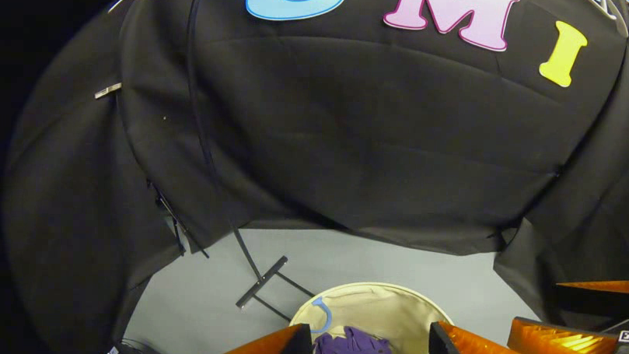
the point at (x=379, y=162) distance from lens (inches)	27.2
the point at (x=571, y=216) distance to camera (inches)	17.6
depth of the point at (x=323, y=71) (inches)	23.2
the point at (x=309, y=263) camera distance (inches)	33.3
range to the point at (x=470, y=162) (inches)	24.3
